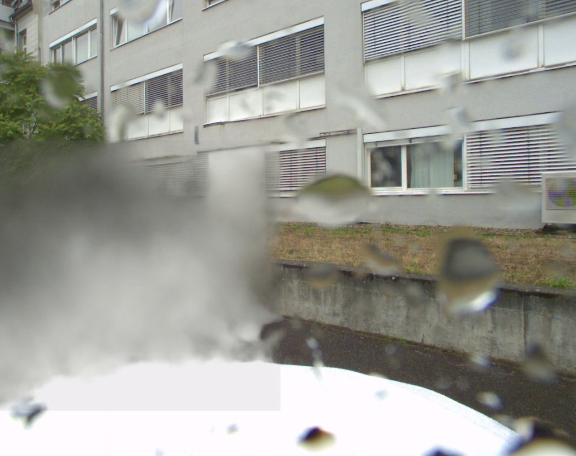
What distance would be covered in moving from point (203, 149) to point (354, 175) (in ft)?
17.0

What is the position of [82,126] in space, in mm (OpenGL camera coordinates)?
(-6402, 3090, -12558)

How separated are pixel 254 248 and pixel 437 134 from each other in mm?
5285

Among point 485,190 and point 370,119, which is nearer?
point 485,190

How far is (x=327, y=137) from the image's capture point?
11252mm

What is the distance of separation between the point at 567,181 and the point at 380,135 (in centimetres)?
361

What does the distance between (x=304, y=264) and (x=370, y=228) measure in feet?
14.4

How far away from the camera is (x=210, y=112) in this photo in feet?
44.7

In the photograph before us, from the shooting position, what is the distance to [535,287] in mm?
4214

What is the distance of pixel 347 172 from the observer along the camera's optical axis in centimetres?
1107

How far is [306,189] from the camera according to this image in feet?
39.1

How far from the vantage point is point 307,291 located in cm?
549

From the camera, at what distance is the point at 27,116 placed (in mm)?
12694

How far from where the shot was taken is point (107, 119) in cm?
1649

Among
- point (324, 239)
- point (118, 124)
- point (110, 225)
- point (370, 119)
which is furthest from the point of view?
point (118, 124)

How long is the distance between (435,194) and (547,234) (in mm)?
2239

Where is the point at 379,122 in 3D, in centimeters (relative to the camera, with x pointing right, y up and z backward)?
(202, 243, -1059)

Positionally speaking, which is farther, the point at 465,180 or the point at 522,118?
the point at 465,180

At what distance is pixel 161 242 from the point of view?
502 centimetres

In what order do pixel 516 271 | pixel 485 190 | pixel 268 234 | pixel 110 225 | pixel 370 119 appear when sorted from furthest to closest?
pixel 370 119
pixel 485 190
pixel 268 234
pixel 516 271
pixel 110 225

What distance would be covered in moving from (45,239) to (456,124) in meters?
8.48

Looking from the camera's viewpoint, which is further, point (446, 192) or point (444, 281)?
point (446, 192)

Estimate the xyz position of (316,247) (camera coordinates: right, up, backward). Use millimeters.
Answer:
(358, -271, -6774)
